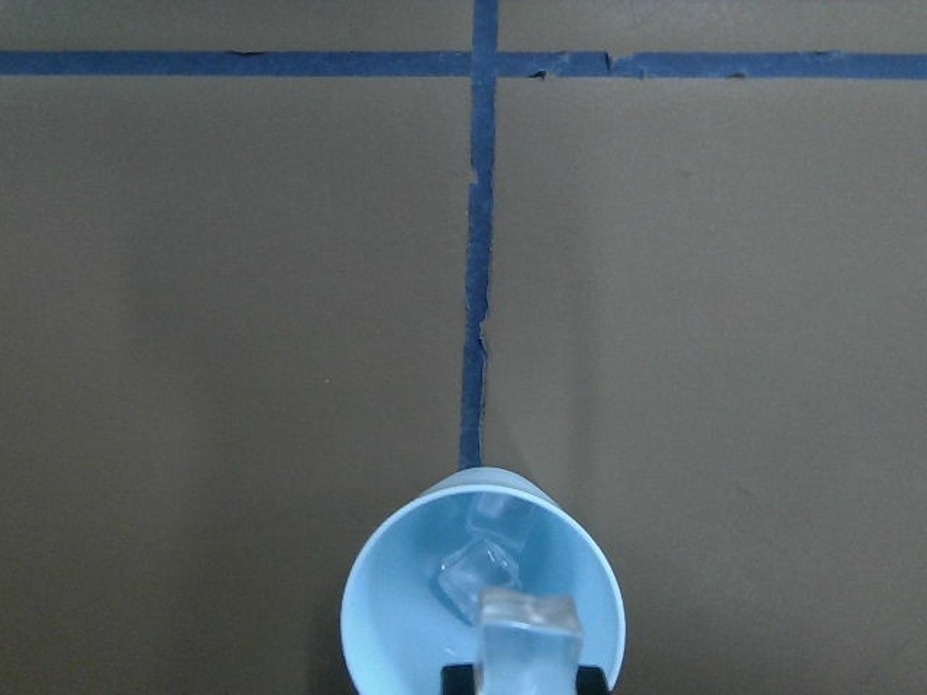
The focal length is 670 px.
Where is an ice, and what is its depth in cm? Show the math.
Position in the image: (532, 633)
Endpoints: (482, 641), (582, 643)
Span in the image = √((582 − 482)² + (643 − 641)²) = 100 px
True span ≈ 2.2 cm
Depth = focal length × true span ÷ span in the image = 670 × 2.2 ÷ 100 = 14.7 cm
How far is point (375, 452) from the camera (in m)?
0.264
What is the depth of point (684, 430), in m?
0.258
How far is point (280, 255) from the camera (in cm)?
26.5
